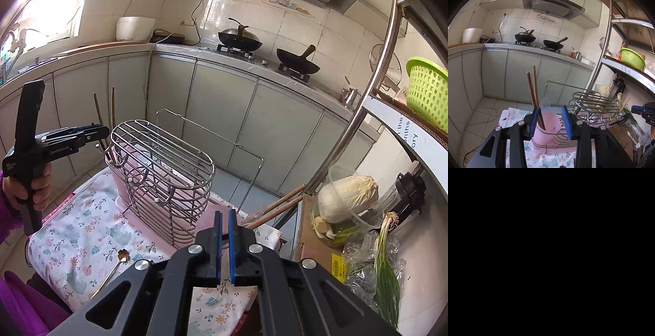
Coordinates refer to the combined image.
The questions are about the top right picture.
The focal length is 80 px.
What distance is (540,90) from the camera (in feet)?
3.45

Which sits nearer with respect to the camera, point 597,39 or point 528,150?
point 528,150

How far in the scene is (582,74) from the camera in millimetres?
1066

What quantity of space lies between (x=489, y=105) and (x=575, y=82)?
4.079ft

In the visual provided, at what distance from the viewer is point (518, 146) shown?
46 millimetres

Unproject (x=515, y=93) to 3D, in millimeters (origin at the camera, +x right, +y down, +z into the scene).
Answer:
(-472, 72, 988)

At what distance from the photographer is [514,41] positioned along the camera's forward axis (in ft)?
3.62

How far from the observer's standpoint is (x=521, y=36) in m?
0.82

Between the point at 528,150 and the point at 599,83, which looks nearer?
the point at 528,150

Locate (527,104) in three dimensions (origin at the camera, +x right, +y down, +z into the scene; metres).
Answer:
(-0.345, 0.250, 1.116)

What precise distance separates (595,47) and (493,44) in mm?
1421

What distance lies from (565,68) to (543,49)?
0.36m

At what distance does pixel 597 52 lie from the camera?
96.4 cm

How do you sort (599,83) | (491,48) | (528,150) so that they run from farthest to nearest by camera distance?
(599,83), (491,48), (528,150)

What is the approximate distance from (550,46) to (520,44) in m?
0.43

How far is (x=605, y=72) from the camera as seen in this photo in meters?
0.84

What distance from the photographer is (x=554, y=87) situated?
1067 millimetres
